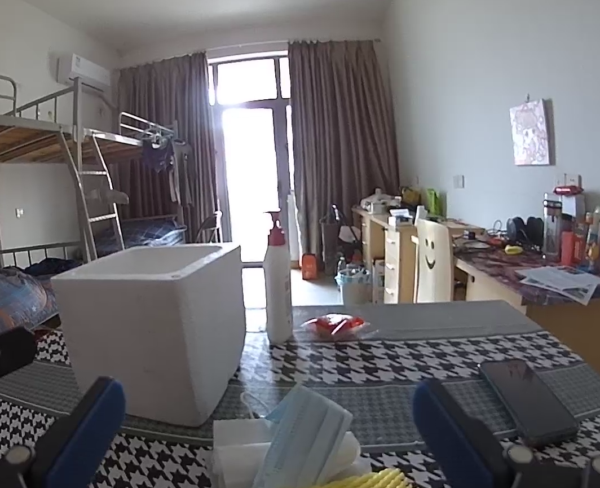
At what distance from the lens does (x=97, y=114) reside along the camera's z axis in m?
3.45

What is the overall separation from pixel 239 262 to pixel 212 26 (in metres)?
4.29

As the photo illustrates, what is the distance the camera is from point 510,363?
37.8cm

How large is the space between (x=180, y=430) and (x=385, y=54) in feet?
14.32

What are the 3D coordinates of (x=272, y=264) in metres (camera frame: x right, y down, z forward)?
(-0.040, 0.029, 0.497)

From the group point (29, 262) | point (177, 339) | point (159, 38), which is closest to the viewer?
point (177, 339)

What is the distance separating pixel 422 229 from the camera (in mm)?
1373

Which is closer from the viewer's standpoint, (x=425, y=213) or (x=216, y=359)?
(x=216, y=359)

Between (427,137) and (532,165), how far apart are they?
5.180 feet

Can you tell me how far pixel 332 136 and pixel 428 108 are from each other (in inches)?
54.16

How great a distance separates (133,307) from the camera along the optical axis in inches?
11.26

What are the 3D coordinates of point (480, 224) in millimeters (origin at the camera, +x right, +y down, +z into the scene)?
(1132, -148, 1964)

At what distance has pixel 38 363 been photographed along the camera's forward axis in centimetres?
40.9

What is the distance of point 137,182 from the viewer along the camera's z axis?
12.868ft

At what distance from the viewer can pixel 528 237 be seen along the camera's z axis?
117.8cm

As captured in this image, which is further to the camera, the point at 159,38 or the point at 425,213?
the point at 159,38

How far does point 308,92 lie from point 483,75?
2.44m

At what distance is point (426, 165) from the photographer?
288.9cm

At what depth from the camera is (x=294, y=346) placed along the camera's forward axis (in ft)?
1.64

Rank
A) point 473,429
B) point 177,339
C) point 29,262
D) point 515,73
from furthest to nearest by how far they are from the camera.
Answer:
point 29,262 → point 515,73 → point 177,339 → point 473,429

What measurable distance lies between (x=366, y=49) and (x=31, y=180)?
3.87 m

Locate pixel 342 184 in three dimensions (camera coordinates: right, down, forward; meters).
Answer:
(0.490, -0.686, 3.911)

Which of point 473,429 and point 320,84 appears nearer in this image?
point 473,429
